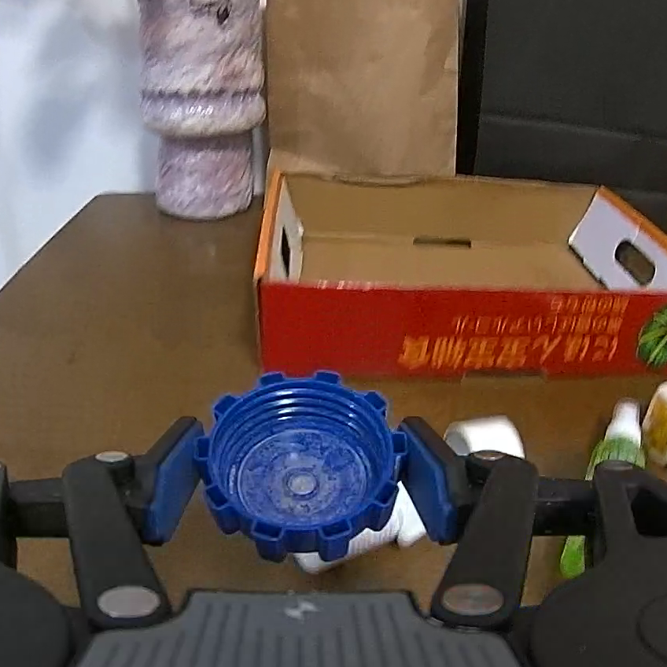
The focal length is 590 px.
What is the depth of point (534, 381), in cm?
37.4
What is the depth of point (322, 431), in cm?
15.1
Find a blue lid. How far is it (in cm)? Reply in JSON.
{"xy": [299, 462], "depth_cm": 14.5}
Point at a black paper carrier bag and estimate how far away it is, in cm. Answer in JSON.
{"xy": [591, 53], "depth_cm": 51.3}
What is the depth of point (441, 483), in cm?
11.3
